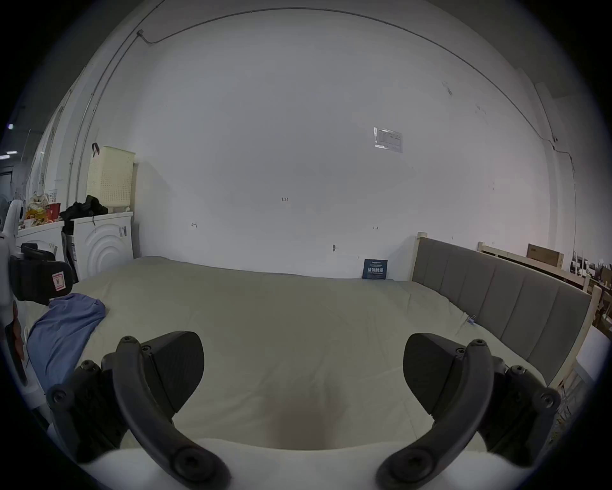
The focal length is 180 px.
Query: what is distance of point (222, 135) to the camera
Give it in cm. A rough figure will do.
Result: 101 cm or so.
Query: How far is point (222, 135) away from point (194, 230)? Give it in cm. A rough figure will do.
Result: Somewhere around 69 cm.
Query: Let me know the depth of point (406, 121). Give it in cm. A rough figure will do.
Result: Point (406, 121) sits about 101 cm away.
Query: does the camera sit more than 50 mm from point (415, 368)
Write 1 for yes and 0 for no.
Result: 1
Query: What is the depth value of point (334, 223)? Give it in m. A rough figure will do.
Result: Somewhere near 1.14 m.
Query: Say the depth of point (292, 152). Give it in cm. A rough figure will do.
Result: About 105 cm from the camera.
